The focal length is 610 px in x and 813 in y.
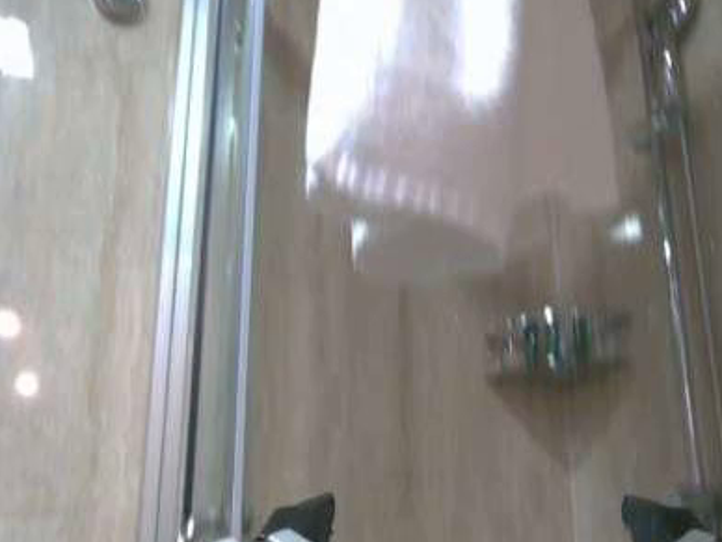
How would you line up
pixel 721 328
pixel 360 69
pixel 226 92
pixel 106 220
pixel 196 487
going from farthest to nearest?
pixel 106 220 > pixel 721 328 > pixel 226 92 > pixel 196 487 > pixel 360 69

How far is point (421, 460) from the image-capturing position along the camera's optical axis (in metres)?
1.034

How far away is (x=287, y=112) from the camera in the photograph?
3.488 feet

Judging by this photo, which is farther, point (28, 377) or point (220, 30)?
point (28, 377)

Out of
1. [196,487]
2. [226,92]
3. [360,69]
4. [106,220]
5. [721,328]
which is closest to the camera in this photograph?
[360,69]

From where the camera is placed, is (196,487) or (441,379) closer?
(196,487)

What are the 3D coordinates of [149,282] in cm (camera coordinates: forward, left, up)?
(97.1, 31.5, -1.4)

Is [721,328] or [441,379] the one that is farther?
[441,379]

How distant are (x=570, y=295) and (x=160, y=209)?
74.5 cm

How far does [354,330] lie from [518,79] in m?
0.731

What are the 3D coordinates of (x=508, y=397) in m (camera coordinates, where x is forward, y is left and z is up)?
(1.116, -0.284, -0.181)

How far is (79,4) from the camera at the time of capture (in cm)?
104.6

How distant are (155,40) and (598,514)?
38.72 inches

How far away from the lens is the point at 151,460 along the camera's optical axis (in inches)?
34.50

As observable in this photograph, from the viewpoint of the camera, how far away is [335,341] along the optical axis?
3.396ft

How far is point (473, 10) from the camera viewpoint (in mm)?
345

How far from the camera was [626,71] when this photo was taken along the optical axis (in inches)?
40.95

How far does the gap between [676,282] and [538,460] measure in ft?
1.187

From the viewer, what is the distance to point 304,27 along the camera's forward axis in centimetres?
115.0

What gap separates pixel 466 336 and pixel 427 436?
0.553ft

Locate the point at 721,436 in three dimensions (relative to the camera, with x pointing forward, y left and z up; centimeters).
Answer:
(83.1, -54.2, -18.6)

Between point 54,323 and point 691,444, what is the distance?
94.5cm

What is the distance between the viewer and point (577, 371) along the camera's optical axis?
43.08 inches
